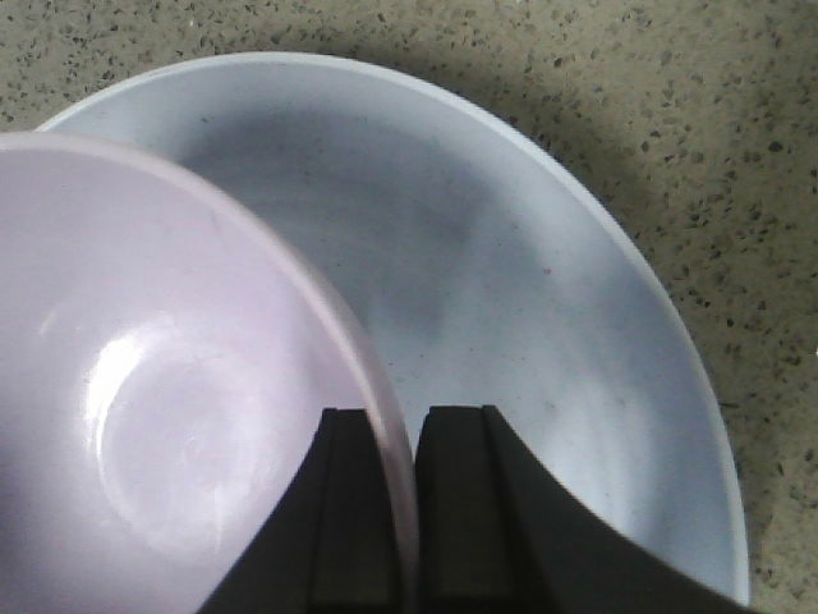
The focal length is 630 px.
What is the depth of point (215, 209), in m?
0.109
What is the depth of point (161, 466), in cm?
15.7
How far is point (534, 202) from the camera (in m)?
0.149
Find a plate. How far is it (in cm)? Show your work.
Location: (499, 288)
Edge pixels: (197, 60), (741, 515)
Size in pixels = √((741 - 197)² + (515 - 60)²) = 709 px
Real size ≈ 16.3 cm
Distance from the camera = focal length · real size / size in pixels = 630 · 16.3 / 709 = 14.5 cm
